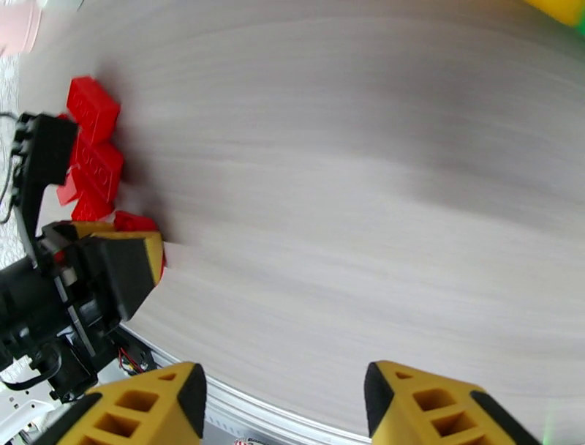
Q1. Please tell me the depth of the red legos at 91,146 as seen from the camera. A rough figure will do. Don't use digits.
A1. Two hundred two millimetres.

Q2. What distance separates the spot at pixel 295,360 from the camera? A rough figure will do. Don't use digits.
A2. Two hundred seventeen millimetres.

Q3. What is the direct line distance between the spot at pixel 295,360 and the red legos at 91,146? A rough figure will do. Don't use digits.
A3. Two hundred thirty-three millimetres.

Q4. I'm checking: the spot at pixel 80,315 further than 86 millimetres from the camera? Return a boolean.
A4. True

